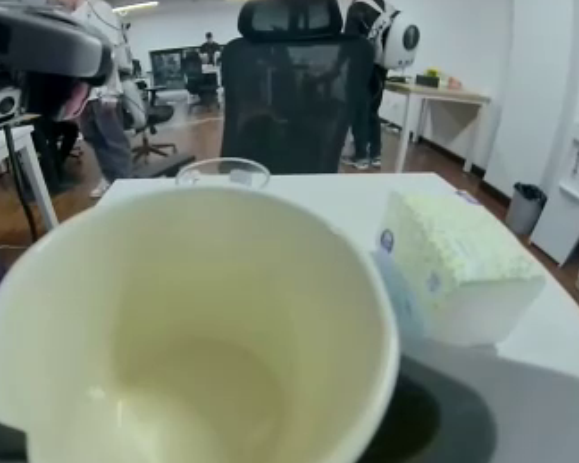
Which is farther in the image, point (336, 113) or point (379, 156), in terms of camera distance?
point (379, 156)

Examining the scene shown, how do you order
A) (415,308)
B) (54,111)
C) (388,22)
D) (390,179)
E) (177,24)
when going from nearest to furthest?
(54,111) → (415,308) → (390,179) → (388,22) → (177,24)

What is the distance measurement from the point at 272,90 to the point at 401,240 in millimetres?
718

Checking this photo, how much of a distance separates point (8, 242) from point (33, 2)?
199.8 centimetres

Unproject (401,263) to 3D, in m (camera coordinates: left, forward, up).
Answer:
(-0.102, 0.256, -0.030)

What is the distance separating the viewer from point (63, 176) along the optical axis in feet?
6.339

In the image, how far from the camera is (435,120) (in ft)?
10.165

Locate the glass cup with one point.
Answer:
[224,170]

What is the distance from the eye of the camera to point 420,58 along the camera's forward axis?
2929mm

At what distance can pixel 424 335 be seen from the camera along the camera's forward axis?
211 mm

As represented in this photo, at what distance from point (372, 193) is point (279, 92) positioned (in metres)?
0.537

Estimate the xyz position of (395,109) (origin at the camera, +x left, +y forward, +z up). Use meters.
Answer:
(-1.554, 3.645, 1.606)

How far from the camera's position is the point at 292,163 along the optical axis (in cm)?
87.9

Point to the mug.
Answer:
(190, 347)

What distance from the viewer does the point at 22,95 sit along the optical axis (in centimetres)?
12.6

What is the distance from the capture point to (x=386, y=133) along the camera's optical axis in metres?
3.640

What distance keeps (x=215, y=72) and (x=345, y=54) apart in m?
4.668

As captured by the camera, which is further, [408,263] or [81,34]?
[408,263]

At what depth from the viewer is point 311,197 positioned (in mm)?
419
